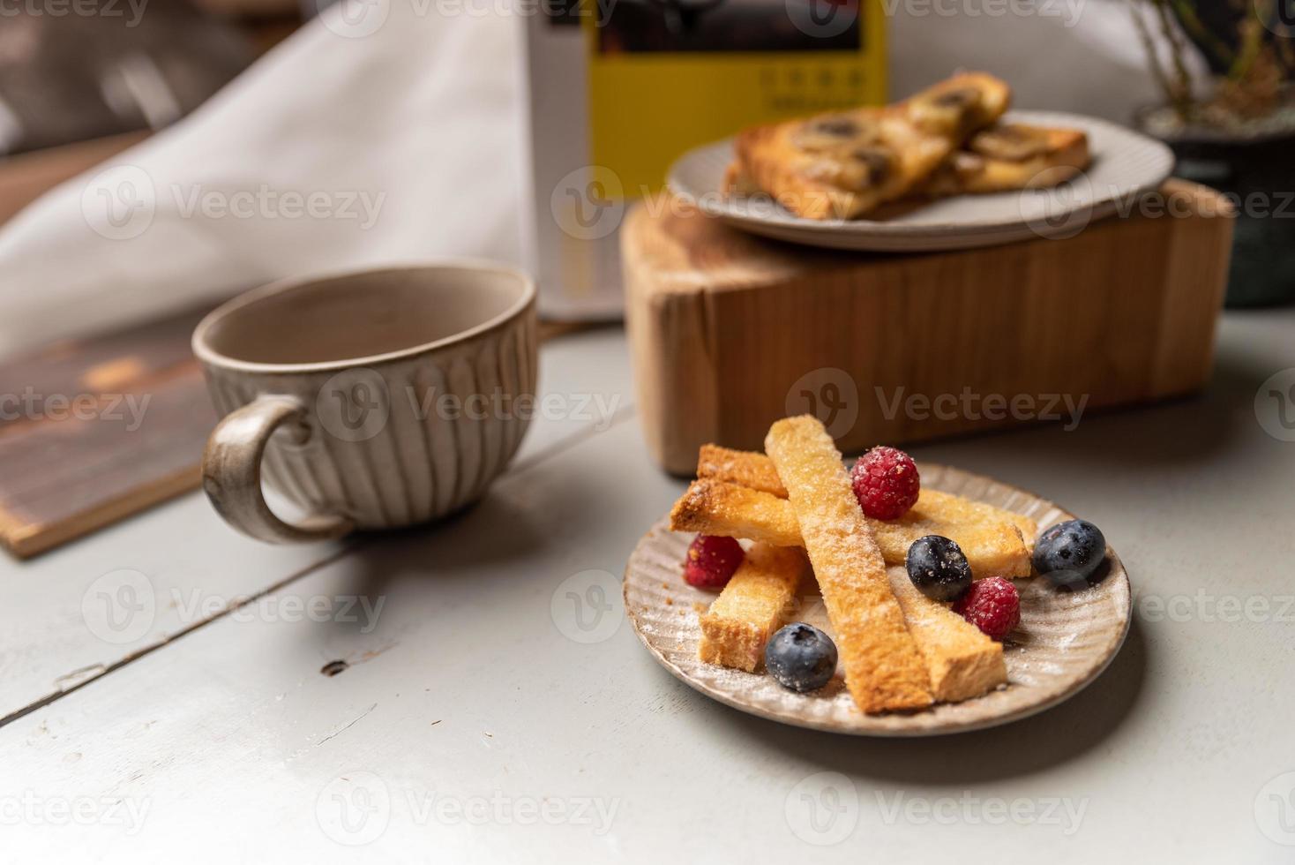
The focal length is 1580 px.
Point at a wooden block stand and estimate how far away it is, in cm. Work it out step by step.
Pixel: (912, 325)
Edges: (632, 346), (1217, 304)
Apparent span = √((1217 - 632)² + (346 - 304)²) = 587 px
Real span ≈ 20.9 cm
Depth = focal length · real span / apparent span = 1580 · 20.9 / 587 = 56.3 cm
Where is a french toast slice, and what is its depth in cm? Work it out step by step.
Pixel: (893, 535)
Edges: (675, 507), (1027, 545)
Apparent span = √((1027 - 675)² + (545 - 507)²) = 354 px
Real span ≈ 10.2 cm
Depth = focal length · real span / apparent span = 1580 · 10.2 / 354 = 45.5 cm
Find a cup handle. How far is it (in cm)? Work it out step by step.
Pixel: (245, 473)
Edges: (233, 412), (285, 543)
Apparent span = √((285 - 233)² + (543 - 412)²) = 141 px
Real span ≈ 4.1 cm
Depth = focal length · real span / apparent span = 1580 · 4.1 / 141 = 45.9 cm
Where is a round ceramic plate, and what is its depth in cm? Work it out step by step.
Pixel: (1029, 650)
Edges: (640, 635), (1126, 631)
Apparent span = √((1126 - 640)² + (635 - 631)²) = 486 px
Real span ≈ 13.2 cm
Depth = focal length · real span / apparent span = 1580 · 13.2 / 486 = 42.9 cm
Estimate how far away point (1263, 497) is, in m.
0.522
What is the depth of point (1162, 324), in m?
0.578
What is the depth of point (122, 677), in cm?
48.0
